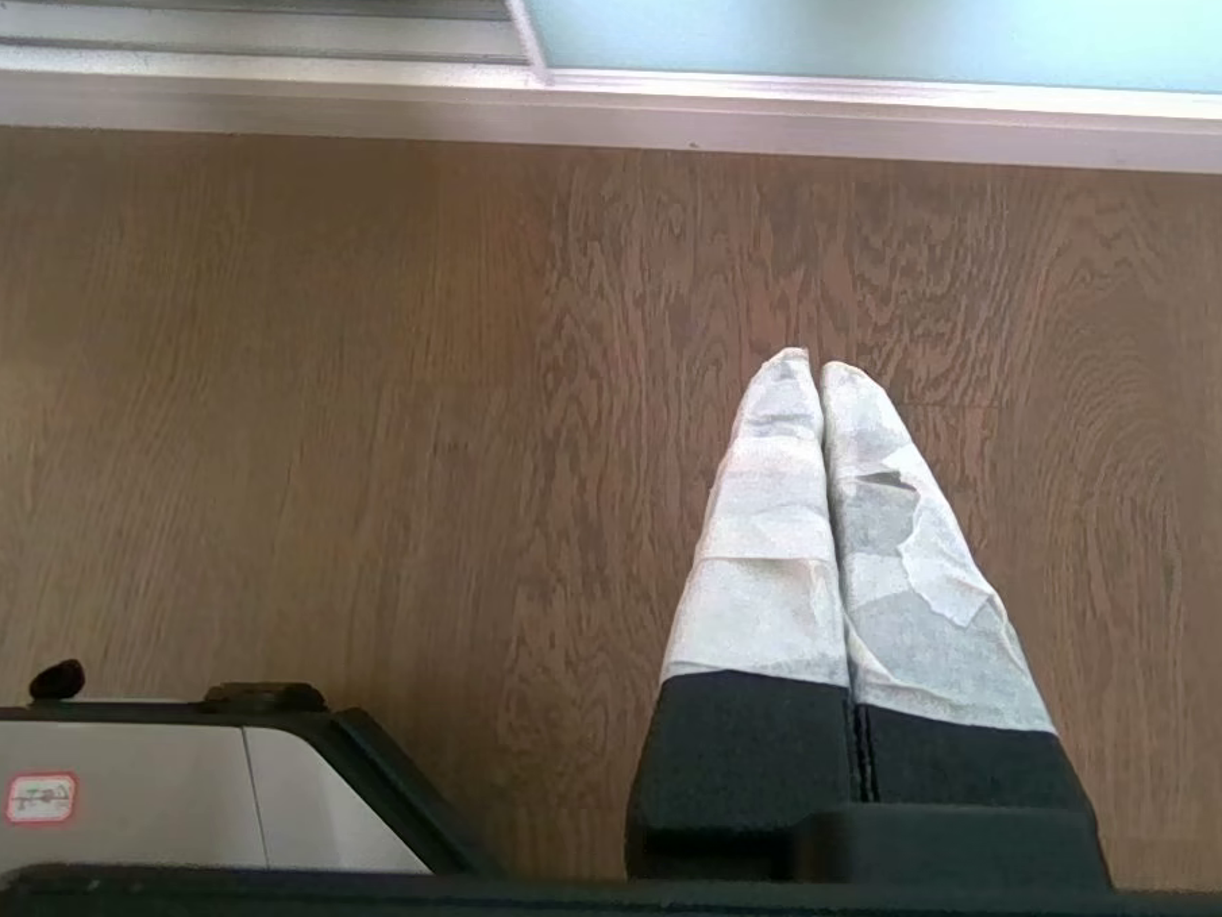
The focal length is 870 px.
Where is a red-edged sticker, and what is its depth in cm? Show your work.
Location: (41, 790)
Endpoints: (7, 798), (76, 798)
Size in the image = 76 − 7 = 69 px
True size ≈ 3.2 cm
Depth = focal length × true size ÷ size in the image = 870 × 3.2 ÷ 69 = 40.3 cm
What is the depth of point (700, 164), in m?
0.766
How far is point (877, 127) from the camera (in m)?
0.731
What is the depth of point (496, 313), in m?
0.737
